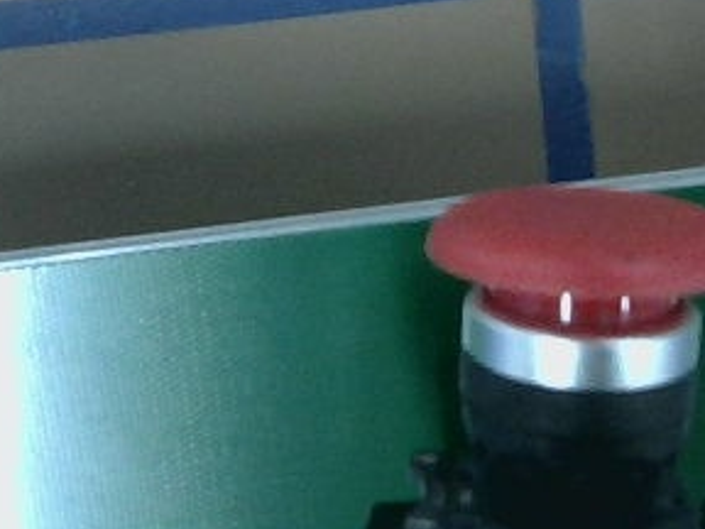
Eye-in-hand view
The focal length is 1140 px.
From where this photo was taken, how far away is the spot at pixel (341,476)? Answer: Roughly 18.3 cm.
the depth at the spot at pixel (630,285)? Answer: Roughly 14.2 cm.
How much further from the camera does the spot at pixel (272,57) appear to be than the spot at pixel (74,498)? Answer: Roughly 5.5 cm.
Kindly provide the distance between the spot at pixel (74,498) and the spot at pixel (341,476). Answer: Roughly 4.1 cm.
